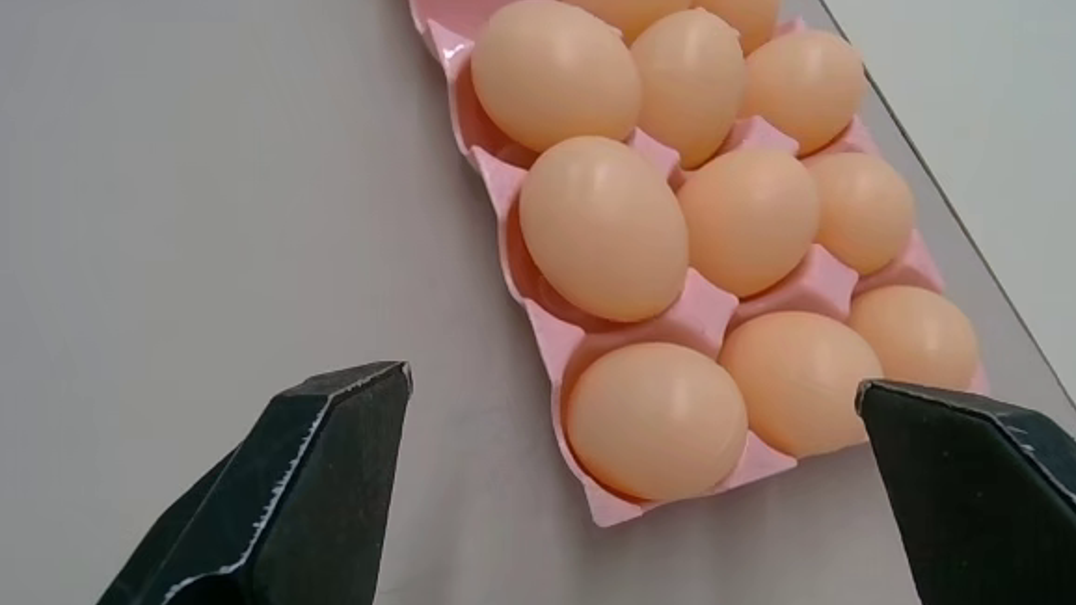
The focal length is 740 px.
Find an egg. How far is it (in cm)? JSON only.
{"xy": [656, 414], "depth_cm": 17.0}
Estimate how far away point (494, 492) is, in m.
0.19
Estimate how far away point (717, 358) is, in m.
0.20
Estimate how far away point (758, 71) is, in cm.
23.7
